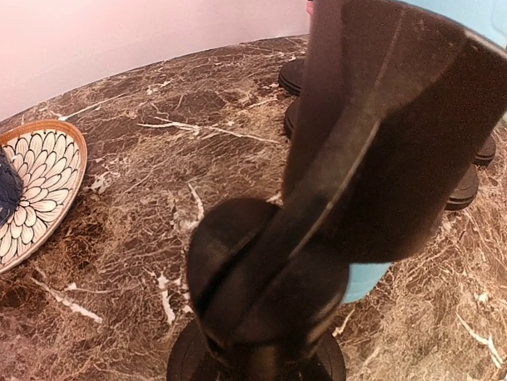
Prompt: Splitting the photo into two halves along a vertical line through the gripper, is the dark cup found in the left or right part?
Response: left

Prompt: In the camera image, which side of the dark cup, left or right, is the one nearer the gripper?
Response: right

